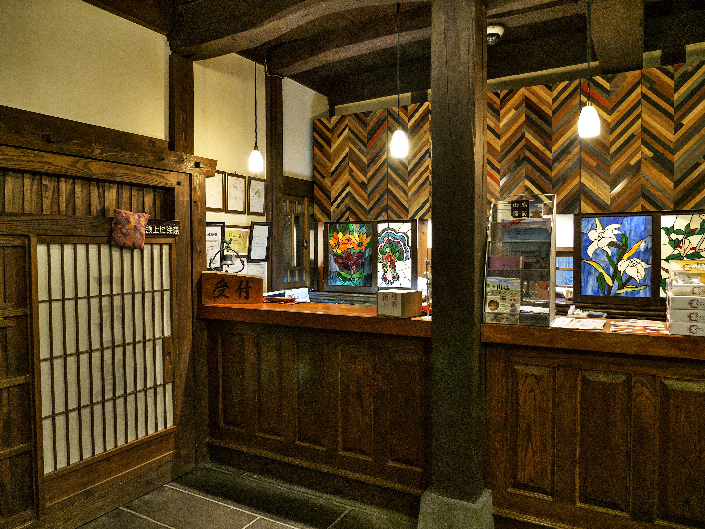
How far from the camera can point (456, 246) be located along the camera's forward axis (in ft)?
7.89

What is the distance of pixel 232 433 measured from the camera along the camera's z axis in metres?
3.38

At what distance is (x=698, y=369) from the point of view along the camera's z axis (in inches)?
81.0

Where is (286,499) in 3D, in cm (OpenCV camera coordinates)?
(-42, 149, 292)

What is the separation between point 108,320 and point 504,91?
13.4 feet

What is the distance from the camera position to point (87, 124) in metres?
3.23

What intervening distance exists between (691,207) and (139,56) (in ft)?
15.4

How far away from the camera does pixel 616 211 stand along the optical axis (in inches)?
164

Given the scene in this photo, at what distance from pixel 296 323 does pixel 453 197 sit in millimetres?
1304

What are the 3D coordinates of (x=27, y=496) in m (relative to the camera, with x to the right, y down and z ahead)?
(-1.75, 1.25, 2.48)

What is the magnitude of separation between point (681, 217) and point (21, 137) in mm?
4909

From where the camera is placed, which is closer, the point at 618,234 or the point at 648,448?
the point at 648,448

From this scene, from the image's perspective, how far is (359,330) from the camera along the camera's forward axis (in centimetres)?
279

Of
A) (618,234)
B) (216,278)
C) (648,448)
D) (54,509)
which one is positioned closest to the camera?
(648,448)

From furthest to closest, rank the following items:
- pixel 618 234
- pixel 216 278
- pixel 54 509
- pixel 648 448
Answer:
pixel 618 234 → pixel 216 278 → pixel 54 509 → pixel 648 448

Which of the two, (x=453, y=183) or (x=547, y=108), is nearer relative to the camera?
(x=453, y=183)

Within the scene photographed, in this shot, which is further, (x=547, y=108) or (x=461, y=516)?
(x=547, y=108)

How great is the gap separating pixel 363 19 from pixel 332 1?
5.47ft

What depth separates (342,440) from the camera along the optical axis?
2.93 m

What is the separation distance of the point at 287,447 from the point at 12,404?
1599mm

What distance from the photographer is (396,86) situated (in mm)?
5438

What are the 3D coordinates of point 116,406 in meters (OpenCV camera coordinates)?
(-1.50, 0.90, 2.94)

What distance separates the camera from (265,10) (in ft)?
10.5
